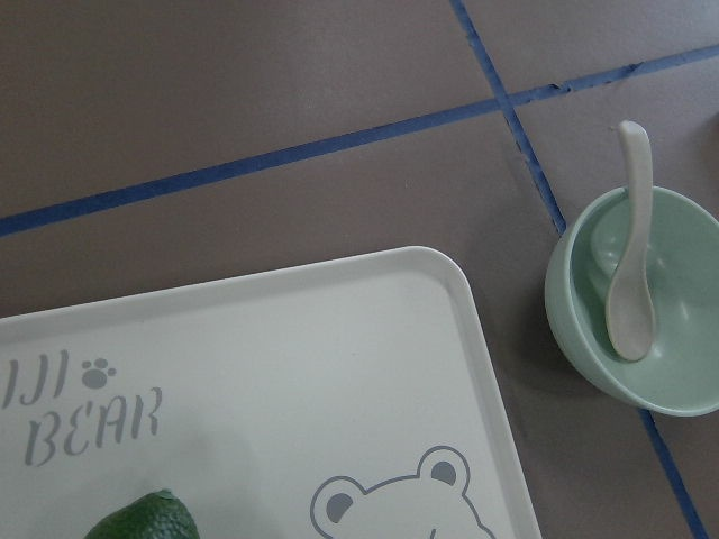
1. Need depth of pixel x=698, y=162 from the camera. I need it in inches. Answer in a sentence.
The depth of pixel x=698, y=162 is 15.9 in.
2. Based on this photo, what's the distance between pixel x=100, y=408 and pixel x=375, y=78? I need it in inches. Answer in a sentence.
The Euclidean distance from pixel x=100, y=408 to pixel x=375, y=78 measures 10.2 in.
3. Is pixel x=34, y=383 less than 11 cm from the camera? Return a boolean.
false
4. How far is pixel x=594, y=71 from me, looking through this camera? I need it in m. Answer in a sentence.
The range from the camera to pixel x=594, y=71 is 0.399 m.
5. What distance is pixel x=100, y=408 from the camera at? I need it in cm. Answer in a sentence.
From where the picture was taken, pixel x=100, y=408 is about 26.1 cm away.
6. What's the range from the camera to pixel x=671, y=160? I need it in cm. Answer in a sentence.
Pixel x=671, y=160 lies at roughly 39.7 cm from the camera.
